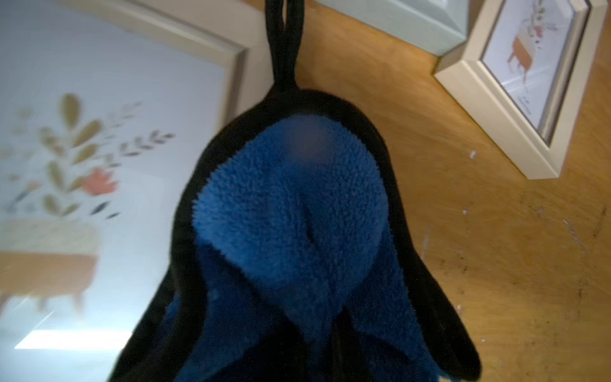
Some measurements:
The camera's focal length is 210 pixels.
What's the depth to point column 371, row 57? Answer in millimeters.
147 mm
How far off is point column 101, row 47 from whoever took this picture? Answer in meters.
0.095 m
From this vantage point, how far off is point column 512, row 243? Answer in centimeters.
20.3 cm
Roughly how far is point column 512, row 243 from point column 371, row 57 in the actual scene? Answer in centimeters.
20.8 cm
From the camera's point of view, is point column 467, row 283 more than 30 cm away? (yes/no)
no
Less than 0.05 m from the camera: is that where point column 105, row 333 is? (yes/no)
no
